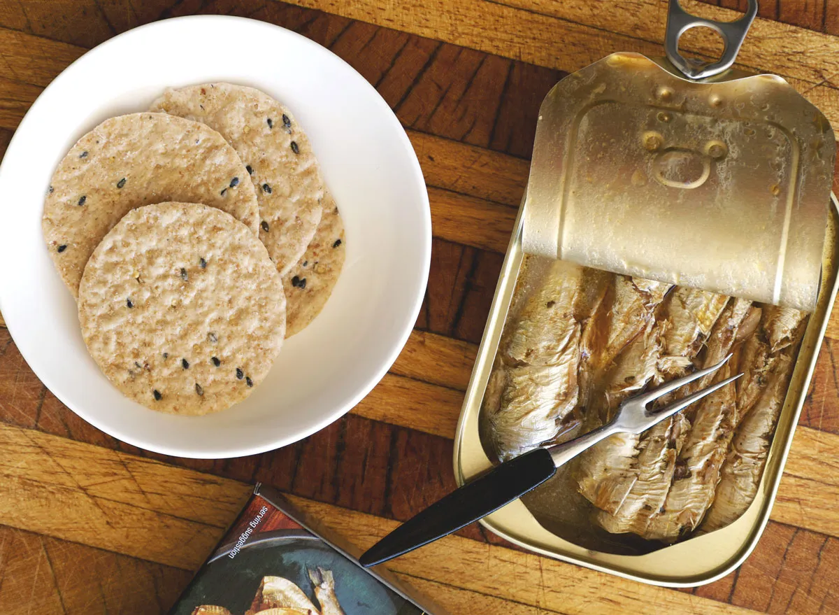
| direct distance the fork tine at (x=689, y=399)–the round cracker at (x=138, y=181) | 14.9 cm |
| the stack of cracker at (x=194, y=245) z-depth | 20.1 cm |
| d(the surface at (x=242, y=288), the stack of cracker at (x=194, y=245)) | 1.6 cm |
